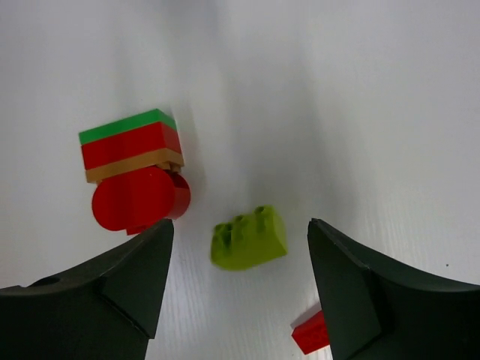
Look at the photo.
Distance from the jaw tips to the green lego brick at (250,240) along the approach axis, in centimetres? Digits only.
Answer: 1.7
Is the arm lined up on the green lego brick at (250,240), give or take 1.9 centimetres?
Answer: no
